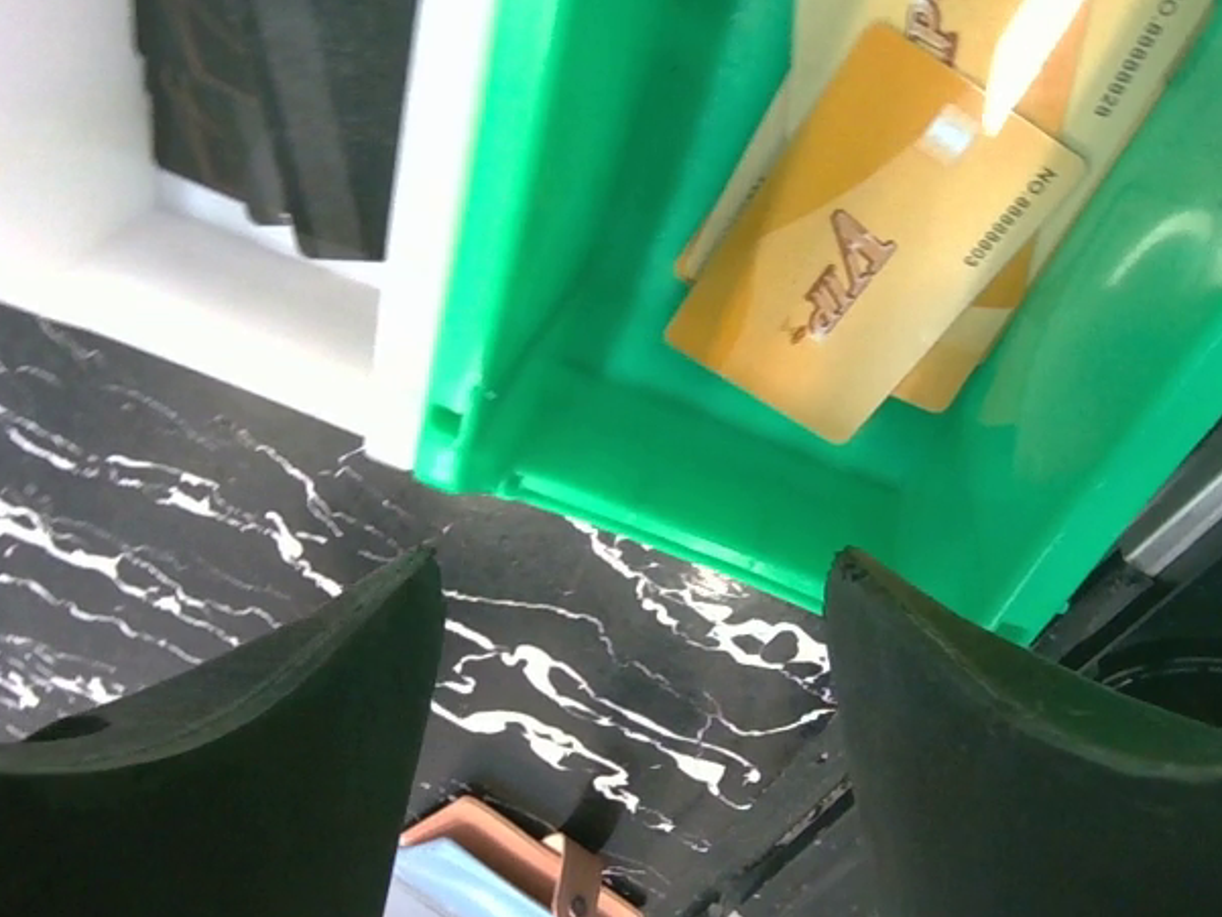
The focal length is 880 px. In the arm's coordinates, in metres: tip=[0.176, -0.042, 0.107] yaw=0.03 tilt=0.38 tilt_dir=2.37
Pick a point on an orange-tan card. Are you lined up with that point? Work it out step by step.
Orange-tan card: at (907, 200)
Where the gripper would land: (722, 340)
Error right in the picture: about 0.037 m
Error up in the picture: about 0.039 m
Picture right, in the arm's axes = (cos(yaw), sin(yaw)) = (cos(0.03), sin(0.03)) = (1.000, 0.030)
Picture up, in the arm's axes = (-sin(yaw), cos(yaw)) = (-0.030, 1.000)
Move = error right * picture right + error up * picture up = 0.037 * (1.000, 0.030) + 0.039 * (-0.030, 1.000) = (0.036, 0.040) m
Goal = tip + move = (0.176, -0.042) + (0.036, 0.040) = (0.212, -0.002) m
Length of the move = sqrt(0.036^2 + 0.040^2) = 0.054 m
Lined up (within 0.02 m)? 0.054 >= 0.02, so no
